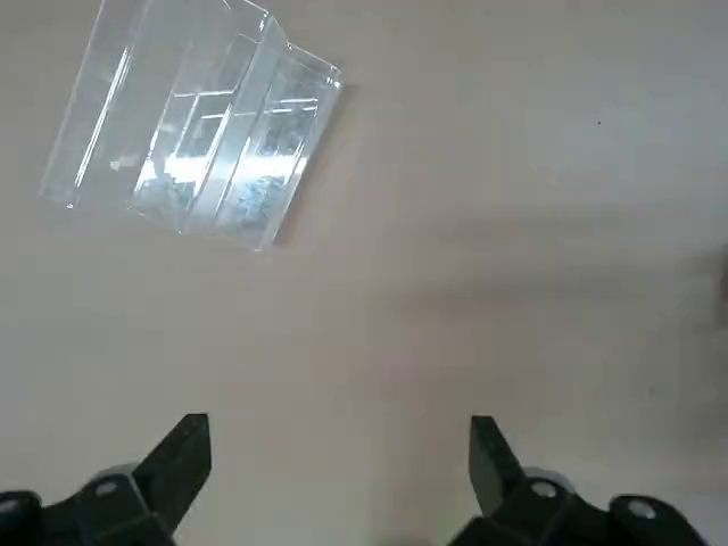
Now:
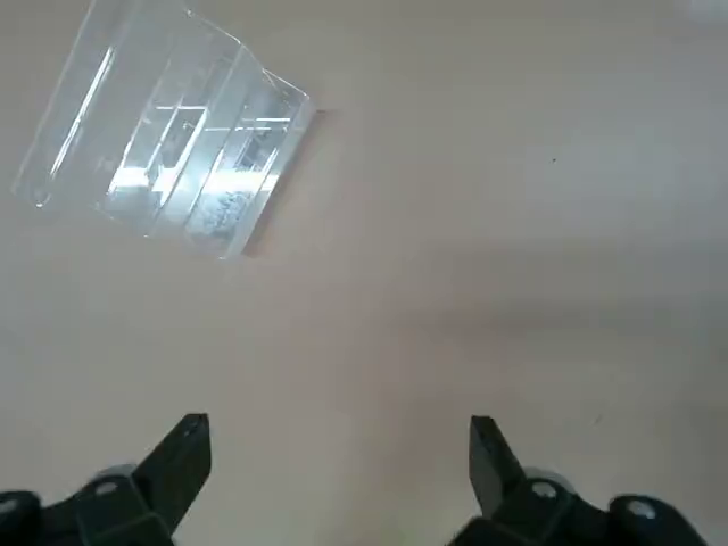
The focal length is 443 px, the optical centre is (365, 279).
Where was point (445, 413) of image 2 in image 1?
[495, 395]
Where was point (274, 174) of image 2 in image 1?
[305, 157]
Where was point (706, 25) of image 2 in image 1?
out of view
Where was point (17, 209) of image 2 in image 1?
[42, 212]
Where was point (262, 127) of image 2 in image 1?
[290, 109]
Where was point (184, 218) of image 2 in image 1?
[215, 210]
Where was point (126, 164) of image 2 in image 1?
[153, 157]
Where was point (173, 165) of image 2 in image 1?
[202, 154]
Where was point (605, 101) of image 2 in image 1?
[659, 55]
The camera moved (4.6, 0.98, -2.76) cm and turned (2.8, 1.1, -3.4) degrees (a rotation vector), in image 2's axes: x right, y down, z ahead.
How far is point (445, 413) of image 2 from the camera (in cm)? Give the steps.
In image 1: (495, 395)
Lens distortion: small
With the camera's turn undone = (495, 395) rotated by (-2.8, -1.1, 3.4) degrees = (480, 425)
Parallax in x = 480 − 445 = 35 px
Pixels from centre = 480 − 365 = 115 px
Depth = (focal length × move right − pixels from centre × move ahead) / parallax = (443 × 4.6 − 115 × (-2.76)) / 35 = (2037.8 − (-317.4)) / 35 = 2355.2 / 35 = 67.3 cm
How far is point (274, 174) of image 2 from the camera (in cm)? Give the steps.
In image 1: (305, 157)
Lens distortion: small
With the camera's turn undone = (305, 157) rotated by (-2.8, -1.1, 3.4) degrees = (304, 176)
Parallax in x = 304 − 274 = 30 px
Pixels from centre = 304 − 365 = -61 px
Depth = (focal length × move right − pixels from centre × move ahead) / parallax = (443 × 4.6 − (-61) × (-2.76)) / 30 = (2037.8 − 168.36) / 30 = 1869.44 / 30 = 62.3 cm
